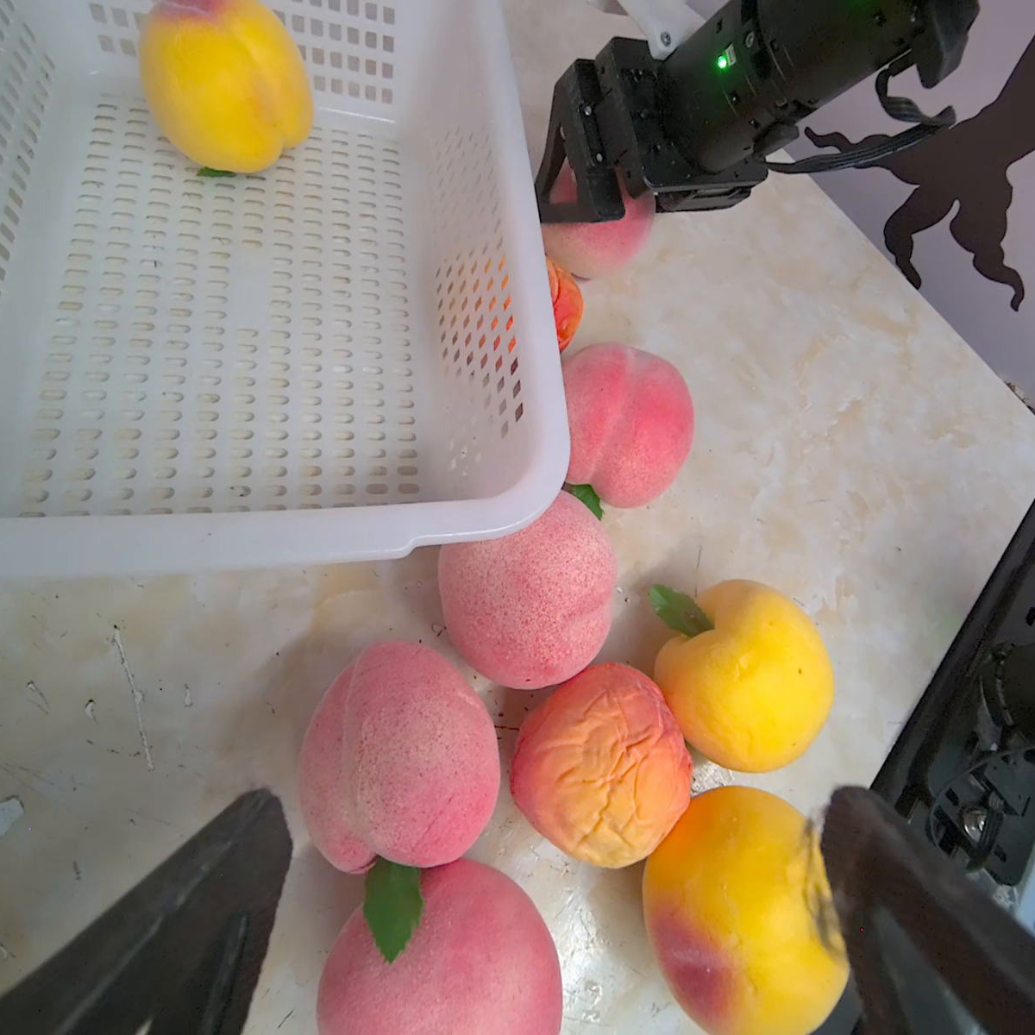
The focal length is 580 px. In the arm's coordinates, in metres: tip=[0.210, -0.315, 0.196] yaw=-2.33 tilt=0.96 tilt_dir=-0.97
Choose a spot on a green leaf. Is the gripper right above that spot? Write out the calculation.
Green leaf: pixel (395, 881)
Going straight down, the gripper lands at: (451, 813)
Offset right in the picture: about -0.015 m
Offset up in the picture: about -0.019 m
Picture right, in the arm's axes = (cos(yaw), sin(yaw)) = (cos(-2.33), sin(-2.33)) = (-0.688, -0.725)
Picture up, in the arm's axes = (-sin(yaw), cos(yaw)) = (0.725, -0.688)
Move = offset right * picture right + offset up * picture up = -0.015 * (-0.688, -0.725) + (-0.019) * (0.725, -0.688) = (-0.003, 0.024) m
Target = tip + move = (0.210, -0.315) + (-0.003, 0.024) = (0.207, -0.291) m
Distance to move = sqrt((-0.003)^2 + 0.024^2) = 0.024 m
Lined up (within 0.02 m)? 0.024 >= 0.02, so no
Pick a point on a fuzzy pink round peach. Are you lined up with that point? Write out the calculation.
Fuzzy pink round peach: pixel (400, 763)
Going straight down, the gripper lands at: (451, 813)
Offset right in the picture: about -0.018 m
Offset up in the picture: about 0.015 m
Picture right, in the arm's axes = (cos(yaw), sin(yaw)) = (cos(-2.33), sin(-2.33)) = (-0.688, -0.725)
Picture up, in the arm's axes = (-sin(yaw), cos(yaw)) = (0.725, -0.688)
Move = offset right * picture right + offset up * picture up = -0.018 * (-0.688, -0.725) + 0.015 * (0.725, -0.688) = (0.023, 0.003) m
Target = tip + move = (0.210, -0.315) + (0.023, 0.003) = (0.233, -0.312) m
Distance to move = sqrt(0.023^2 + 0.003^2) = 0.023 m
Lined up (within 0.02 m)? 0.023 >= 0.02, so no
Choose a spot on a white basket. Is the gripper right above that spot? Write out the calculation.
White basket: pixel (61, 357)
Going straight down, the gripper lands at: (451, 813)
Offset right in the picture: about -0.189 m
Offset up in the picture: about 0.180 m
Picture right, in the arm's axes = (cos(yaw), sin(yaw)) = (cos(-2.33), sin(-2.33)) = (-0.688, -0.725)
Picture up, in the arm's axes = (-sin(yaw), cos(yaw)) = (0.725, -0.688)
Move = offset right * picture right + offset up * picture up = -0.189 * (-0.688, -0.725) + 0.180 * (0.725, -0.688) = (0.261, 0.013) m
Target = tip + move = (0.210, -0.315) + (0.261, 0.013) = (0.471, -0.302) m
Distance to move = sqrt(0.261^2 + 0.013^2) = 0.261 m
Lined up (within 0.02 m)? 0.261 >= 0.02, so no
